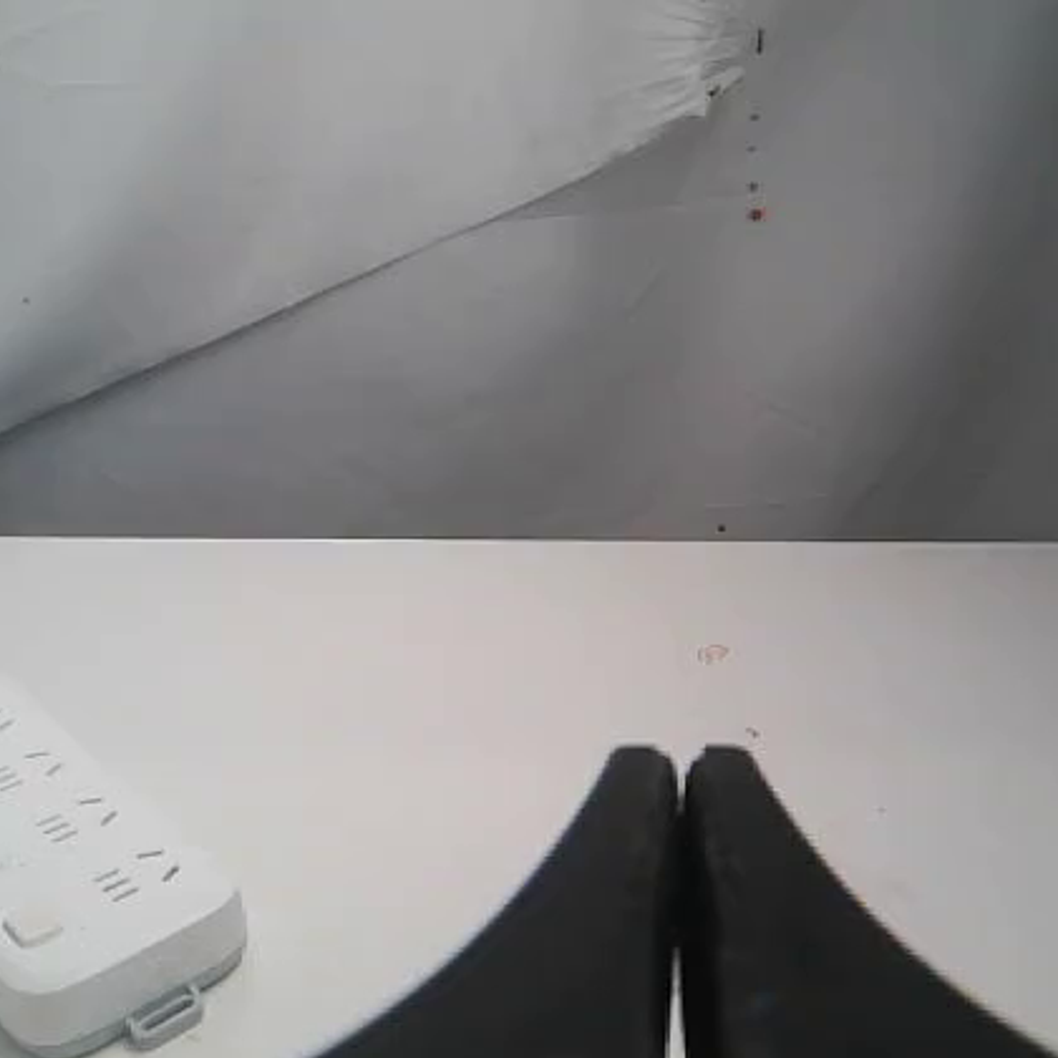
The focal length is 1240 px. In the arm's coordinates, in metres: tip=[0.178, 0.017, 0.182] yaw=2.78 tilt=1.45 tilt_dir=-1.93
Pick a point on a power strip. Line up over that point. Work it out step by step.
Power strip: pixel (64, 895)
Spot straight below the gripper: below the image
Offset right in the image ≈ -0.181 m
Offset up in the image ≈ 0.201 m
Image right, in the arm's axes = (cos(yaw), sin(yaw)) = (cos(2.78), sin(2.78)) = (-0.935, 0.354)
Image up, in the arm's axes = (-sin(yaw), cos(yaw)) = (-0.354, -0.935)
Move = offset right × image right + offset up × image up = -0.181 × (-0.935, 0.354) + 0.201 × (-0.354, -0.935) = (0.098, -0.252) m
Goal = tip + move = (0.178, 0.017) + (0.098, -0.252) = (0.276, -0.235) m
Distance to move = √(0.098² + (-0.252)²) = 0.270 m
Lined up to begin with (within 0.02 m)? 0.270 ≥ 0.02, so no
